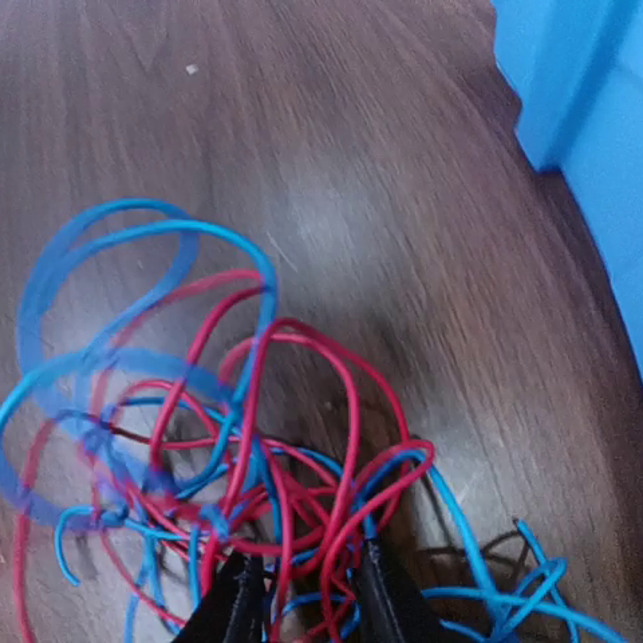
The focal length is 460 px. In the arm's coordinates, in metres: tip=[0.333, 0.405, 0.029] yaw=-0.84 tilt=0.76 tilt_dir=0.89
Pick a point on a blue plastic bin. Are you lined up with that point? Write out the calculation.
Blue plastic bin: at (616, 81)
Where the gripper would land, going straight down: (311, 561)
Gap right in the picture ≈ 0.079 m
Gap up in the picture ≈ 0.097 m
Picture right, in the arm's axes = (cos(yaw), sin(yaw)) = (cos(-0.84), sin(-0.84)) = (0.667, -0.745)
Picture up, in the arm's axes = (-sin(yaw), cos(yaw)) = (0.745, 0.667)
Move = gap right × picture right + gap up × picture up = 0.079 × (0.667, -0.745) + 0.097 × (0.745, 0.667) = (0.125, 0.006) m
Target = tip + move = (0.333, 0.405) + (0.125, 0.006) = (0.458, 0.411) m
Distance to move = √(0.125² + 0.006²) = 0.125 m
Lined up (within 0.02 m)? 0.125 ≥ 0.02, so no
